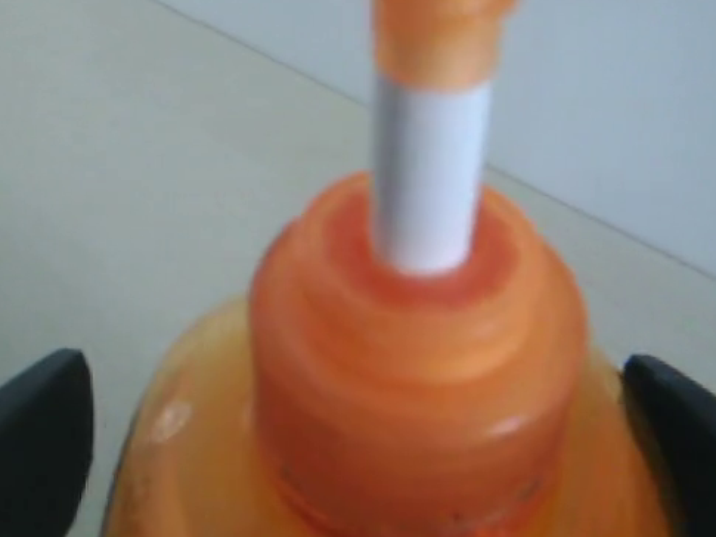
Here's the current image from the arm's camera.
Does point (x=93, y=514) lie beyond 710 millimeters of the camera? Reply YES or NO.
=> NO
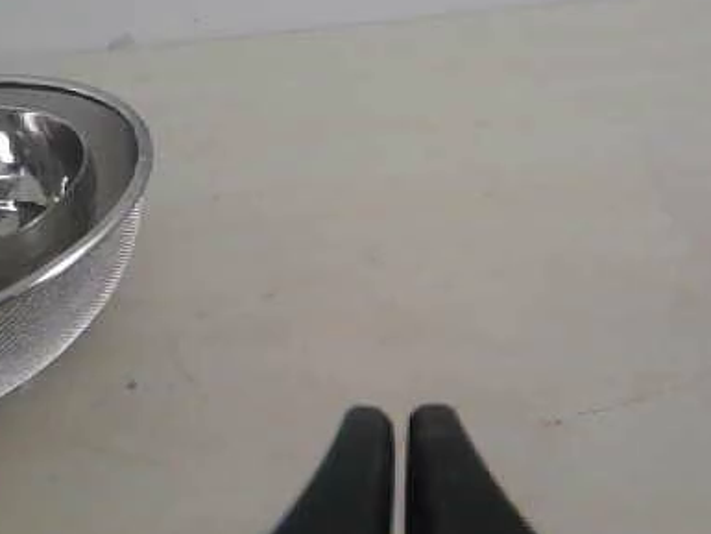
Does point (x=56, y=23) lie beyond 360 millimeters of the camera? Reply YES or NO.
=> YES
